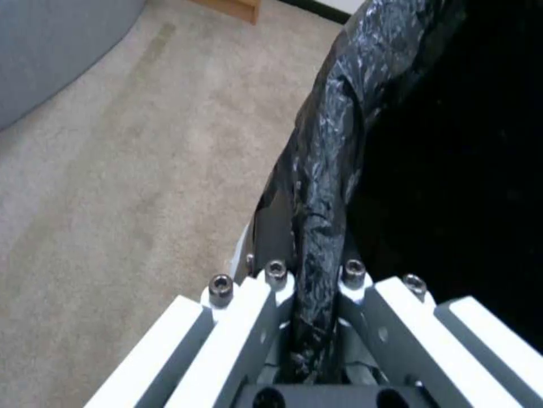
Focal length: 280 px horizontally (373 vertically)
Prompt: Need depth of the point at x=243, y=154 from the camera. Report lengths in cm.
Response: 71.1 cm.

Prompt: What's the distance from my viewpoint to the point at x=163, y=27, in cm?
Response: 95.4 cm.

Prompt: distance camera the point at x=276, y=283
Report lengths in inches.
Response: 3.6 in.

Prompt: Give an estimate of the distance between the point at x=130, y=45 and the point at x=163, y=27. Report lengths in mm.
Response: 156 mm.

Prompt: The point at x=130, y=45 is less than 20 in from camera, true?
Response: No.

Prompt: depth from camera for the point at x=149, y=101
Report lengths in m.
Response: 0.723 m.

